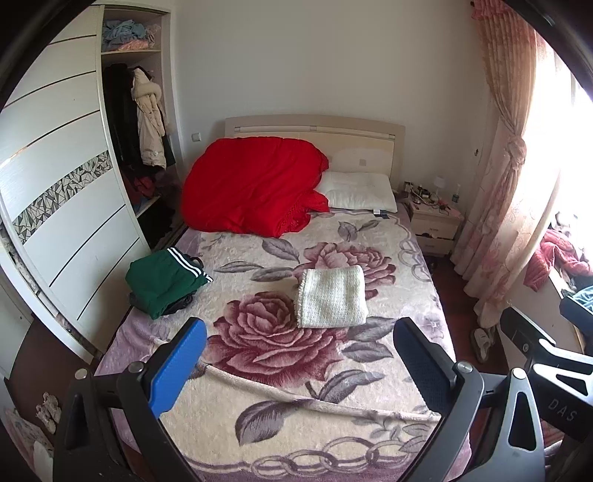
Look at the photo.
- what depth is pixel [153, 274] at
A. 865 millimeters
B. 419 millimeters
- A.
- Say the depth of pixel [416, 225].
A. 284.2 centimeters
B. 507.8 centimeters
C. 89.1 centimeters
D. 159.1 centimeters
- D.
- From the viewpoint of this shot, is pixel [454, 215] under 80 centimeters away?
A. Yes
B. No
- B.
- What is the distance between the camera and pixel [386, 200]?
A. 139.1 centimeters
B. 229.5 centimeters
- A.
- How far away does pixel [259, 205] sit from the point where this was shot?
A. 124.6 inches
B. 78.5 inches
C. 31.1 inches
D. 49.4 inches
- D.
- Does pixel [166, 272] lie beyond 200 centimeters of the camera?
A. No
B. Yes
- A.
